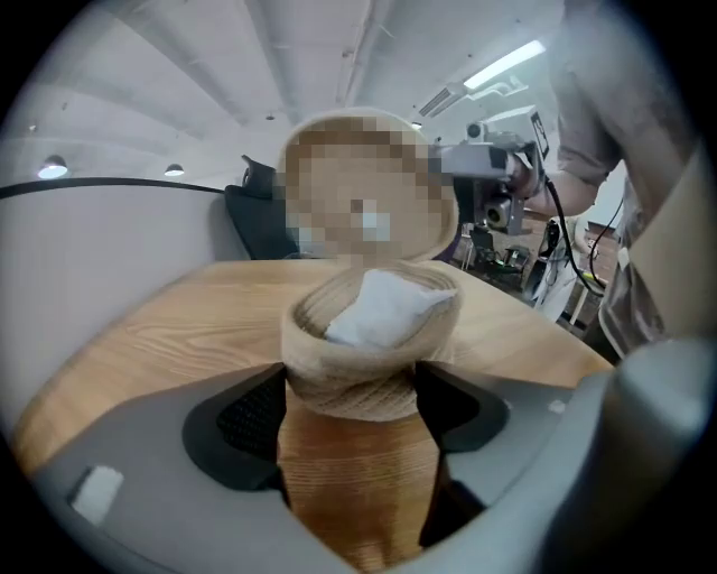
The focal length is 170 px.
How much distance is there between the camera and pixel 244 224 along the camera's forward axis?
0.547 m

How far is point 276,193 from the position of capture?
0.780 m

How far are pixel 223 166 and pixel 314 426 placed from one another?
20.948 feet

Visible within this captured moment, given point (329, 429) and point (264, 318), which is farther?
point (264, 318)

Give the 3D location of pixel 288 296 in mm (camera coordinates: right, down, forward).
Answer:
(-118, 19, 285)

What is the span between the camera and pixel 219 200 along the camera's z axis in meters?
0.499

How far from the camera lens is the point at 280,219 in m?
0.840

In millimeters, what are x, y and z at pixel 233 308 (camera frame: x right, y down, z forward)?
(-195, 37, 235)

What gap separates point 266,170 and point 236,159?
5331mm

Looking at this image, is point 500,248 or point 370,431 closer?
point 370,431

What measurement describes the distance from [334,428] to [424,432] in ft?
0.217

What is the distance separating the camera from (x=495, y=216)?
16.2 centimetres

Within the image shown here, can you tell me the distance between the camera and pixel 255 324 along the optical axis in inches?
8.16

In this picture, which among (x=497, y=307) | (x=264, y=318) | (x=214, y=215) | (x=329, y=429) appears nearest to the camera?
(x=329, y=429)

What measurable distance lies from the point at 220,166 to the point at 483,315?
647.4 centimetres

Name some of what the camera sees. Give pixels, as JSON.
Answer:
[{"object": "white pouch", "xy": [385, 305]}, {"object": "box", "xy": [356, 377]}]

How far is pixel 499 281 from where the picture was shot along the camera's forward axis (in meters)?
2.181

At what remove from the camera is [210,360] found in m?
0.140
